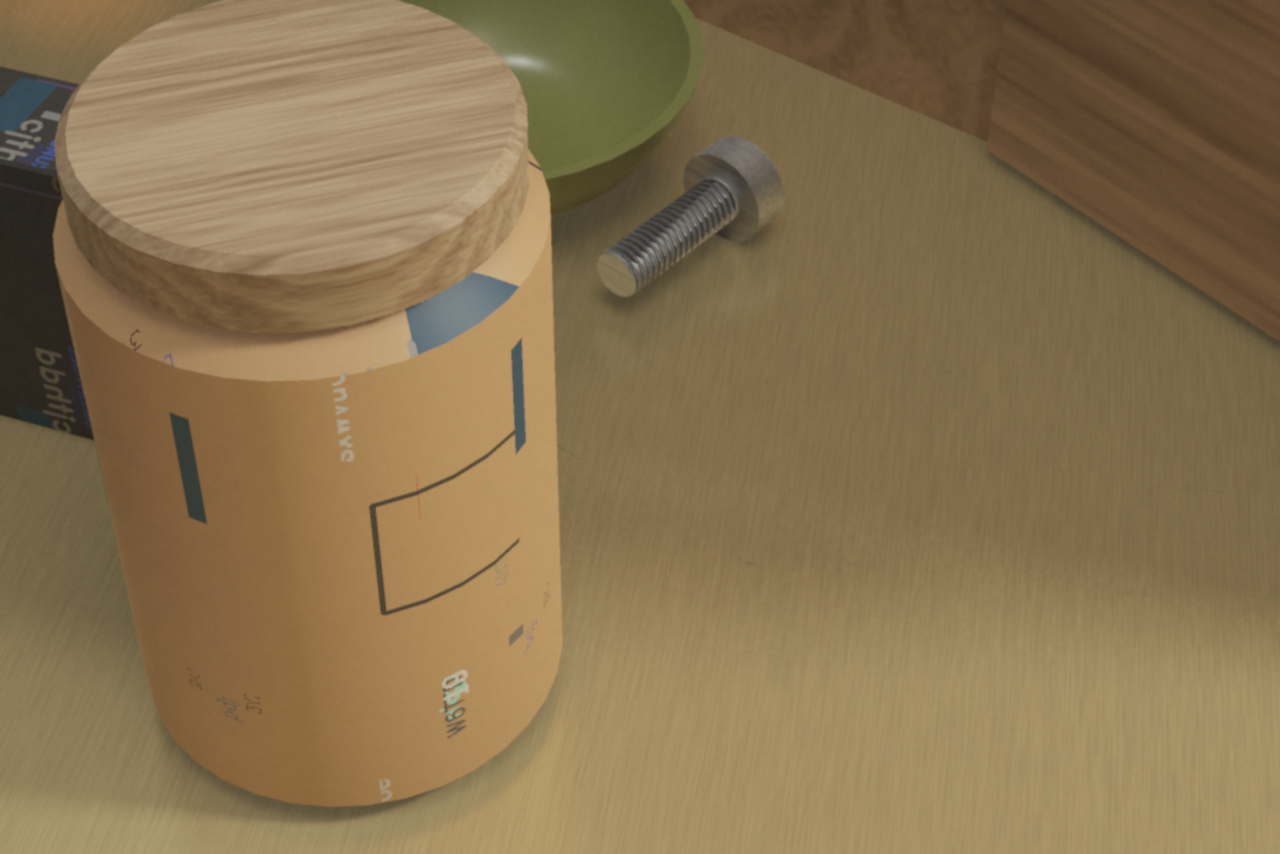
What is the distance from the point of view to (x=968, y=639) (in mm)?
456

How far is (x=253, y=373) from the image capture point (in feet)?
1.139

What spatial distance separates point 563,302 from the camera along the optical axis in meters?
0.529

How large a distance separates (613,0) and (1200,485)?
194 mm

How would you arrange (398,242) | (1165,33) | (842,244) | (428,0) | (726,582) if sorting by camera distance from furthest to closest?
1. (428,0)
2. (842,244)
3. (1165,33)
4. (726,582)
5. (398,242)

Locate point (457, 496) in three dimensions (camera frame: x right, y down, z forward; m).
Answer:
(-0.030, 0.011, 0.376)

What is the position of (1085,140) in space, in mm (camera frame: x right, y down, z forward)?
(103, -66, 537)

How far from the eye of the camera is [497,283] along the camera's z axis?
36.0 centimetres

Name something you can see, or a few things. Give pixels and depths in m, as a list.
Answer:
- jar (320, 387): 0.349 m

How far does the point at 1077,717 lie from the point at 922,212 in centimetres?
15.5

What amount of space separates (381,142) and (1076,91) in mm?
227

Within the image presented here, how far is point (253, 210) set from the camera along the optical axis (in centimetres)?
34.4

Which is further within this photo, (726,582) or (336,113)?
(726,582)

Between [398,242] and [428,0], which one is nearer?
[398,242]

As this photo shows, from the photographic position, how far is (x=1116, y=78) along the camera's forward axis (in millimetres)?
520

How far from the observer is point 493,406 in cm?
37.1

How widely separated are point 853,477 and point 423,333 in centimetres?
15.9

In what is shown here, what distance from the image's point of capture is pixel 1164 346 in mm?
519
